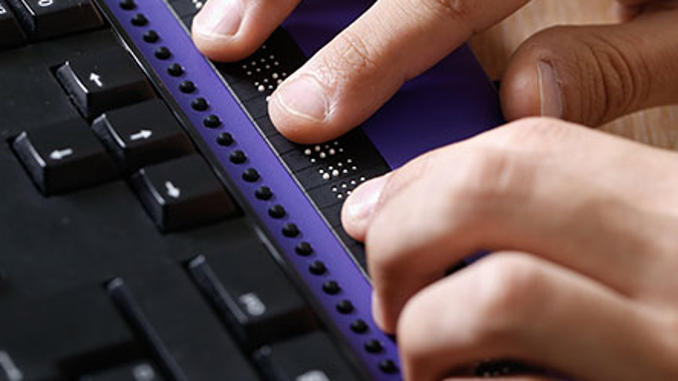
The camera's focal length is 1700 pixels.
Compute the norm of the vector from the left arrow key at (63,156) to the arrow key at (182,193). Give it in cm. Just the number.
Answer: 2.1
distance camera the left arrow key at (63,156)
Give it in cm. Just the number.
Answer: 27.9
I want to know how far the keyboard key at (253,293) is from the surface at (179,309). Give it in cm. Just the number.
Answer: 1.2
